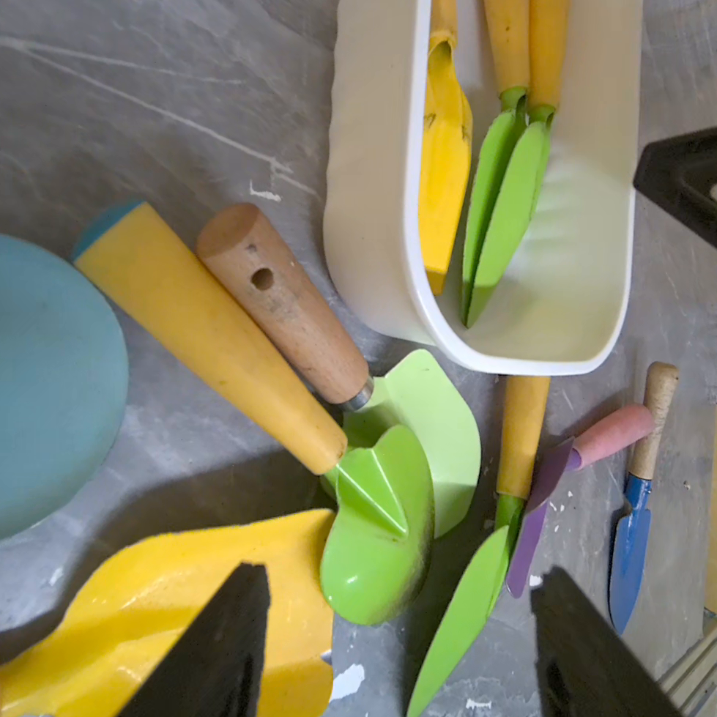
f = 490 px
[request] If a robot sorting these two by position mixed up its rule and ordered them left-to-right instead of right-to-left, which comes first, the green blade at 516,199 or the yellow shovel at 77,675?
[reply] the yellow shovel
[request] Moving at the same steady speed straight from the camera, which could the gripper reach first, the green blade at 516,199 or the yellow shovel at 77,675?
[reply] the yellow shovel
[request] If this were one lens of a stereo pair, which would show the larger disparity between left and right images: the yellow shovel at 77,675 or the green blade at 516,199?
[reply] the yellow shovel
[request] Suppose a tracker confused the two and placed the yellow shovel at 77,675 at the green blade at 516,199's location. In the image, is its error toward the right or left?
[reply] right
